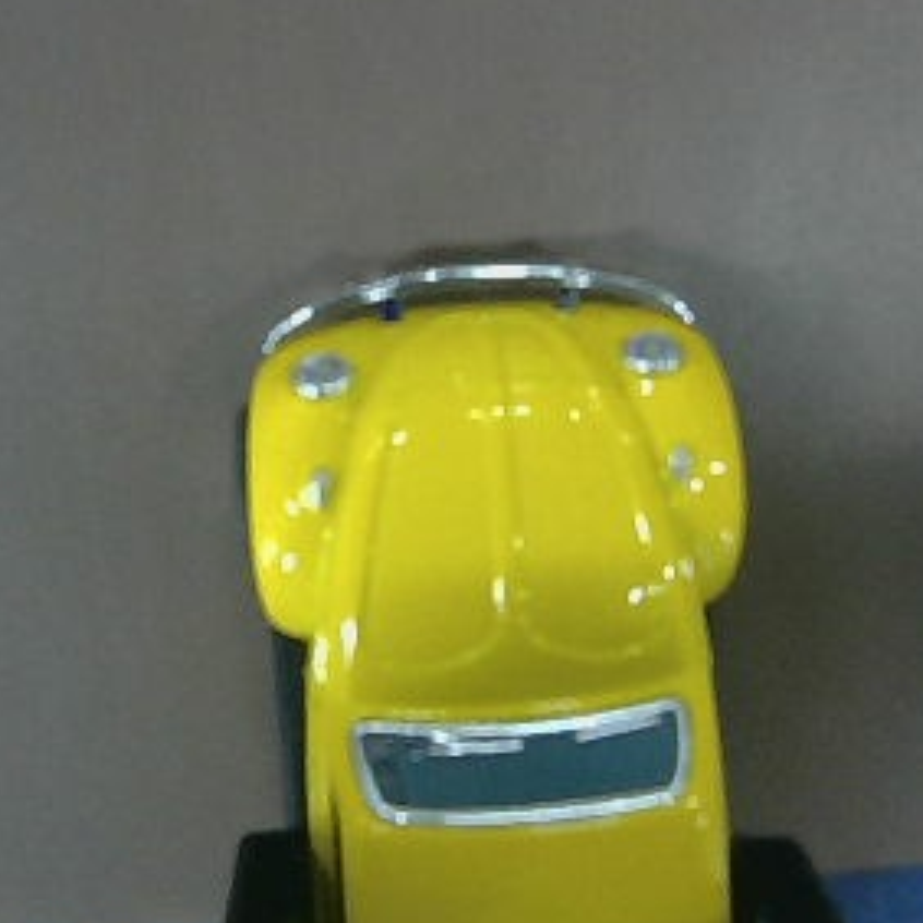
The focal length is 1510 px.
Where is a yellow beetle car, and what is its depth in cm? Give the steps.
Position in the image: (499, 499)
Edge pixels: (306, 714), (715, 708)
Span in the image = sqrt((715 - 306)**2 + (714 - 708)**2) = 409 px
Physical span ~ 3.6 cm
Distance = focal length * physical span / span in the image = 1510 * 3.6 / 409 = 13.3 cm
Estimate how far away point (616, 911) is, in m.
0.130
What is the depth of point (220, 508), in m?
0.159
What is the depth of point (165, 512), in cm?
15.8
